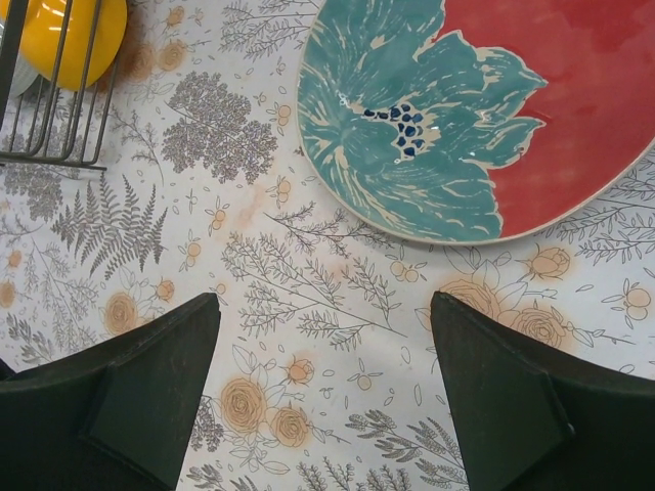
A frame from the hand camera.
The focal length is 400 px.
i need the depth for the unloaded red-and-teal plate at pixel (480,114)
Answer:
0.238 m
Which has more distance from the camera: point (392,262) or point (280,89)?
Answer:
point (280,89)
Compared with point (69,293), is point (42,472) farther from the camera? (yes/no)
Answer:
no
Quick one: point (235,419) or point (533,64), which is farther out from the camera?
Answer:
point (235,419)
Distance between point (392,262) and the unloaded red-and-teal plate at pixel (480,114) please
Answer:
0.104 m
0.6 m — is point (247,114) closer than that to the camera? (yes/no)
Answer:
yes
